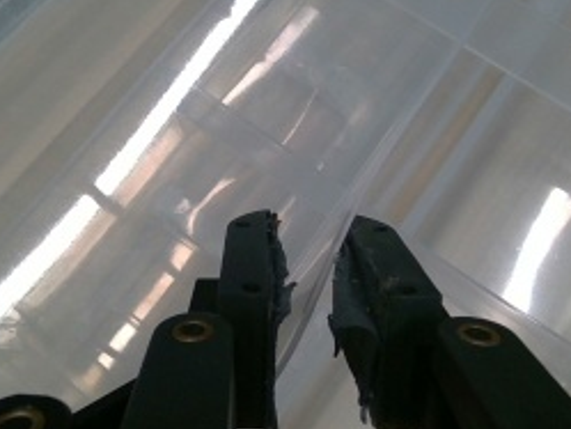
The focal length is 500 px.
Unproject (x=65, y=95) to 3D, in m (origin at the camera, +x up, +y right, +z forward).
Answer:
(0.072, -0.133, 0.298)

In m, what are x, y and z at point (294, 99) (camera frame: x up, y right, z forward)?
(0.069, 0.005, 0.306)

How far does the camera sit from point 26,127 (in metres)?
0.292

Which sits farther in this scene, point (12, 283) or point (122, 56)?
point (122, 56)

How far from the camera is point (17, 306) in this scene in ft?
0.869

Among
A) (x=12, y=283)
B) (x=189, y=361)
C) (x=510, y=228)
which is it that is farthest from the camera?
(x=510, y=228)

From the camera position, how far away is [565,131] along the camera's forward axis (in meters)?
0.307

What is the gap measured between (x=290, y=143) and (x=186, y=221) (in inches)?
3.00

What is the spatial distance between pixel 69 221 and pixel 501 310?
24.6 centimetres

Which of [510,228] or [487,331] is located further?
[510,228]

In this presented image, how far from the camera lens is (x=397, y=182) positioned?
29.5 centimetres

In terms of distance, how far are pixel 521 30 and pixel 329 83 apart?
0.424 feet

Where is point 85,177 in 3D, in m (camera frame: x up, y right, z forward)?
(0.021, -0.117, 0.287)

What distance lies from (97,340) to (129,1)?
211 mm

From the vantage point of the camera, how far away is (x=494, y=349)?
71mm

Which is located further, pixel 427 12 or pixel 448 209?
pixel 427 12

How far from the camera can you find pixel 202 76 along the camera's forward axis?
307 mm

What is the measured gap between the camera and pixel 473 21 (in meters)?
0.326

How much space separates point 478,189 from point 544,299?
2.81 inches

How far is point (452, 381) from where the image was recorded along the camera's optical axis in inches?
2.66

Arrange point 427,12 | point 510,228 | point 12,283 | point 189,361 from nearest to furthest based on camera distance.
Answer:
point 189,361 → point 12,283 → point 510,228 → point 427,12

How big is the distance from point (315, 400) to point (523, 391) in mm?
204

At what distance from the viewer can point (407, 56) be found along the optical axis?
1.043 ft
